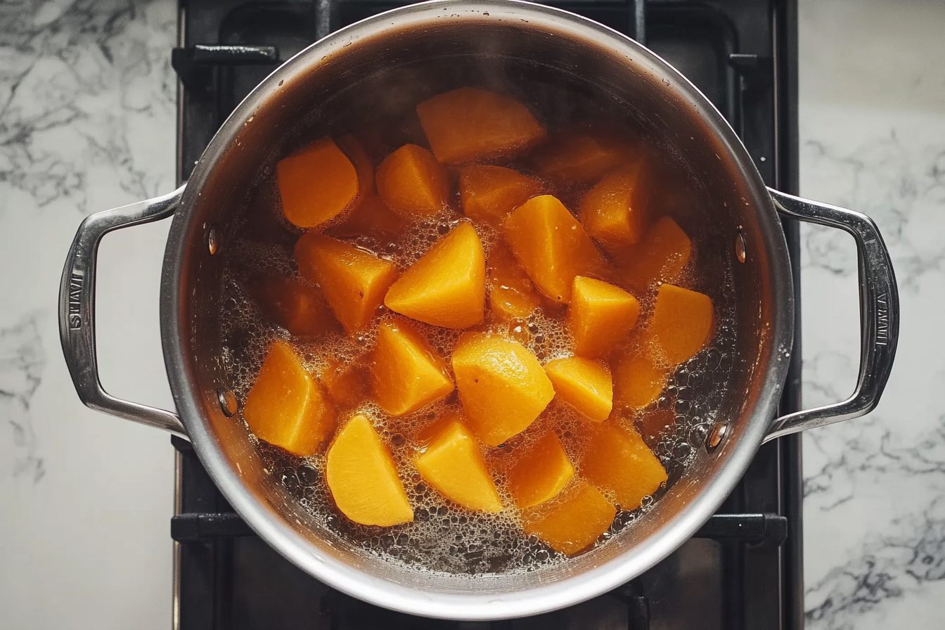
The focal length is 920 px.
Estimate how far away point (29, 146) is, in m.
0.43
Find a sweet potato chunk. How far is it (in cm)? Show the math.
Location: (477, 126)
Endpoints: (420, 121), (544, 131)
Size in pixels = sqrt((544 - 420)^2 + (131 - 121)^2) = 124 px
Real size: about 5.5 cm
Depth = focal length * real size / size in pixels = 920 * 5.5 / 124 = 40.8 cm
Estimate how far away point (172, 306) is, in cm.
34.9
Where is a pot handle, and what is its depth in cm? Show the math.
Location: (868, 313)
Endpoints: (851, 211), (853, 417)
Size in pixels = sqrt((853 - 851)^2 + (417 - 211)^2) = 206 px
Real size: about 7.7 cm
Depth = focal length * real size / size in pixels = 920 * 7.7 / 206 = 34.4 cm
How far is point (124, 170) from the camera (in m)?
0.43
